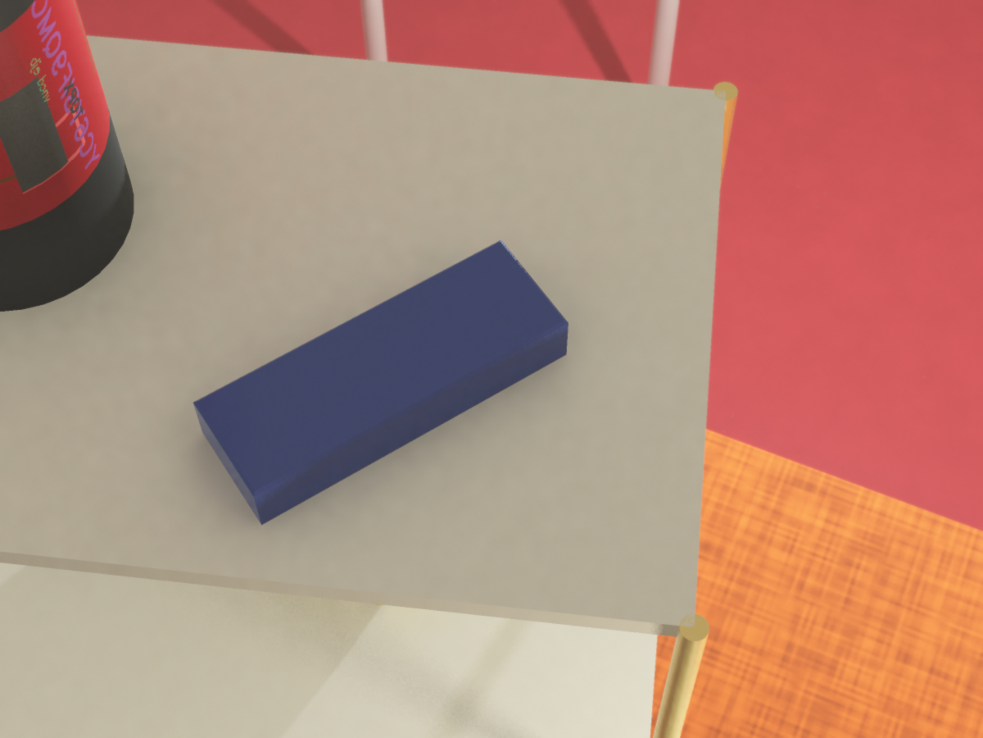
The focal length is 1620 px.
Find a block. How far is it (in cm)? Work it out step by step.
Location: (381, 380)
Edges: (223, 465), (540, 288)
Span in pixels = sqrt((540 - 223)^2 + (465 - 288)^2) = 363 px
Real span ≈ 10.7 cm
Distance = focal length * real span / span in pixels = 1620 * 10.7 / 363 = 47.8 cm
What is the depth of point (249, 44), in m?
2.38
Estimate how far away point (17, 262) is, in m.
0.49
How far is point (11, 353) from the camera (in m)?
0.50
